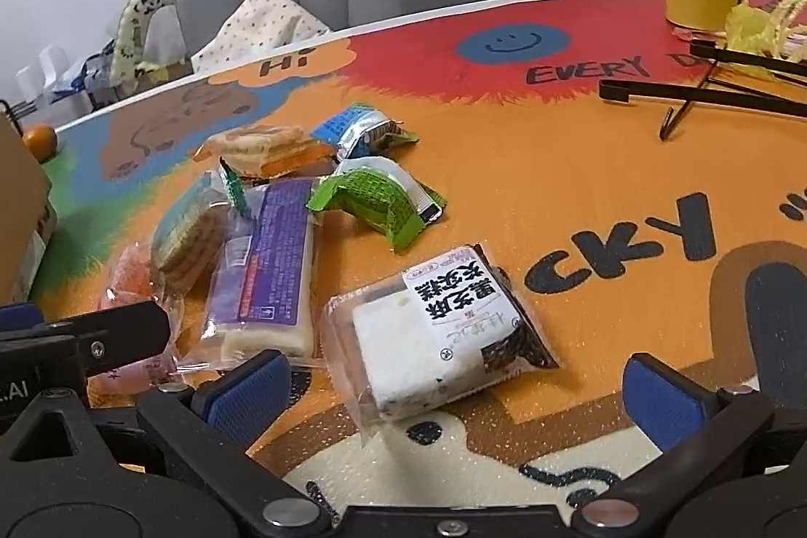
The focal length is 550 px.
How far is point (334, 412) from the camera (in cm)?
19.8
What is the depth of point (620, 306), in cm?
21.6
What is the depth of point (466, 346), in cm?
17.8
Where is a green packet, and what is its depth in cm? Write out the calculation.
Position in the image: (373, 191)
Opposite edges: (331, 175), (429, 224)
Size in pixels = √((429 - 331)² + (224 - 175)²) = 110 px
True size ≈ 5.5 cm
Distance from the camera = focal length · true size / size in pixels = 550 · 5.5 / 110 = 27.5 cm
